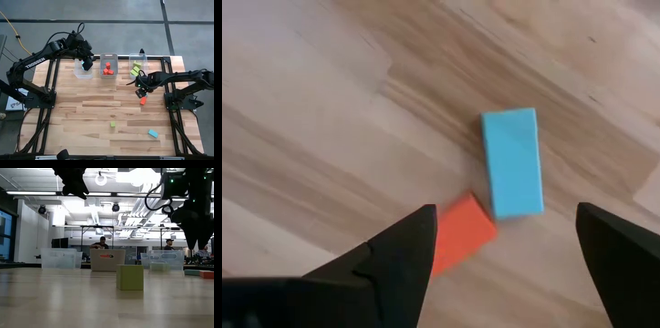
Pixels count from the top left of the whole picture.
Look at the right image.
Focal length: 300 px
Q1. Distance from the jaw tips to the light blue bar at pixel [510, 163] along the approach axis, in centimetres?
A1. 6.4cm more.

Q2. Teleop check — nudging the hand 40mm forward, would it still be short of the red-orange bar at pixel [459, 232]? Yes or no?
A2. yes

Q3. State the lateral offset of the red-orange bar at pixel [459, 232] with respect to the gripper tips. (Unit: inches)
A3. From here, 0.9in left.

